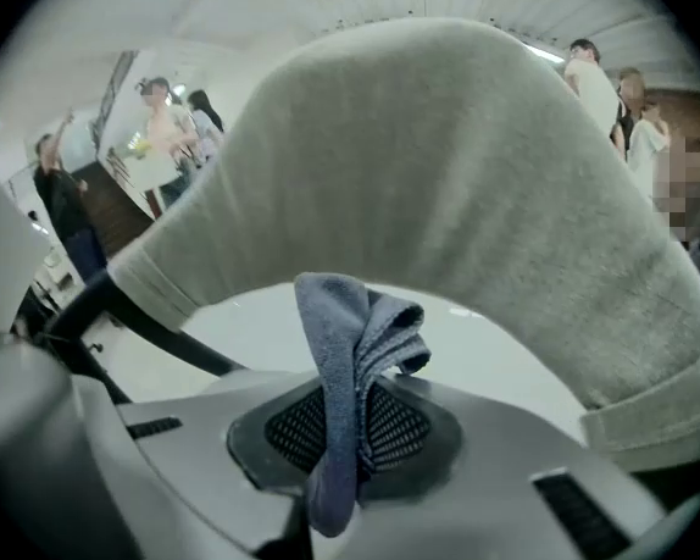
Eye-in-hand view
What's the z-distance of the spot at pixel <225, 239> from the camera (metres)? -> 0.184
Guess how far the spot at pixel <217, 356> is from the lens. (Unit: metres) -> 0.253
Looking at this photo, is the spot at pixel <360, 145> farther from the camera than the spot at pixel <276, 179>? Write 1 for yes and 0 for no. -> 0
